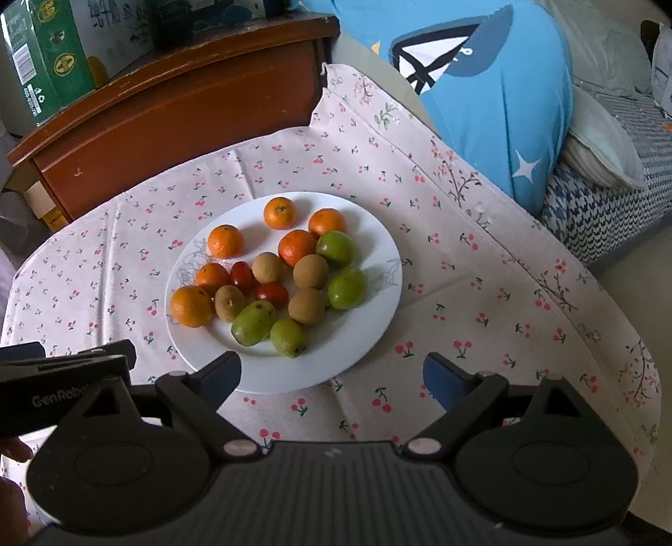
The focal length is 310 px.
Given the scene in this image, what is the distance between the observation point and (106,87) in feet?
0.815

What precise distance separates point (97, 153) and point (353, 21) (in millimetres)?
373

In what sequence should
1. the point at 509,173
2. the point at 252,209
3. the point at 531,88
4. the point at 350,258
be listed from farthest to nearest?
the point at 252,209 > the point at 350,258 > the point at 509,173 > the point at 531,88

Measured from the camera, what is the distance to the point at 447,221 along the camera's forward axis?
0.851ft

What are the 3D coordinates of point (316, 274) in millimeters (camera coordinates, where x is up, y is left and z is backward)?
(6, 11, -237)

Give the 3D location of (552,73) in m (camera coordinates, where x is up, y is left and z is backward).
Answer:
(0.129, -0.137, -0.124)

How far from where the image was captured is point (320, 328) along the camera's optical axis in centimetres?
23.4

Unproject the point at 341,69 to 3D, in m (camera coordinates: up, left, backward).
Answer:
(0.266, -0.013, -0.327)

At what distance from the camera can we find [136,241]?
1.050ft

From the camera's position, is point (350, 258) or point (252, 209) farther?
point (252, 209)

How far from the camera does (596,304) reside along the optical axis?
0.549 ft

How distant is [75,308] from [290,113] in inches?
15.19

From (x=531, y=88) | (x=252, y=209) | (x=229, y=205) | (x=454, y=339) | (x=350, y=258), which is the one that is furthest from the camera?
(x=229, y=205)

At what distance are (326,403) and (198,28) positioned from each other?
2.116 feet

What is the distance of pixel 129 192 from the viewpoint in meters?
0.375

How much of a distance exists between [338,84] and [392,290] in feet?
0.939

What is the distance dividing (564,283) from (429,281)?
0.114 meters

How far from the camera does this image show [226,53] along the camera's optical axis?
288 millimetres

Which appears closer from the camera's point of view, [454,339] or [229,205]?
[454,339]

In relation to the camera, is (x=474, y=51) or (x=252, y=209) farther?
(x=252, y=209)

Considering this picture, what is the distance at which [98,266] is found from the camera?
30.5 cm

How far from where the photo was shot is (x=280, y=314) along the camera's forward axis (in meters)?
0.243

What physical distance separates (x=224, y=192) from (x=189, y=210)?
0.047 m
